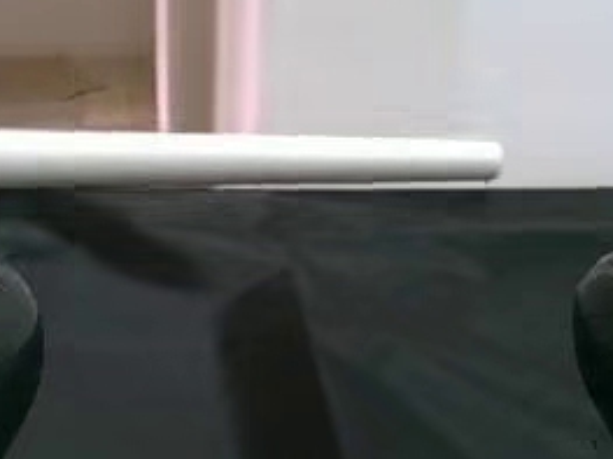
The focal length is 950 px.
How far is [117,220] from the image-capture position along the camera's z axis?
21.61 inches

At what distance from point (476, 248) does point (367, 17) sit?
0.22 meters

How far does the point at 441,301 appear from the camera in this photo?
0.49 m

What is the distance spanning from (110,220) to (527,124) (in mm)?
356

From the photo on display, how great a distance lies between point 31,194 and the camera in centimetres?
58.1

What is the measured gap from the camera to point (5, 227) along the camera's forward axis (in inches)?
20.75

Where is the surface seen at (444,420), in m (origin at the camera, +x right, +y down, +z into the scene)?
(0.056, 0.079, 0.395)

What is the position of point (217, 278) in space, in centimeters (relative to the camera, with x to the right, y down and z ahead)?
(-4.6, 2.5, 48.5)

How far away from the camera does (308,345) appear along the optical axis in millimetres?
434

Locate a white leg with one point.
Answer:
[175, 159]

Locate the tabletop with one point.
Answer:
(108, 418)

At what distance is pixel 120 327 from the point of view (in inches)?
16.97

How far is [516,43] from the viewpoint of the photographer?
726 millimetres

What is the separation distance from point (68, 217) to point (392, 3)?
0.29 meters

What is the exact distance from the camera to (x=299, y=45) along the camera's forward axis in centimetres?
69.2
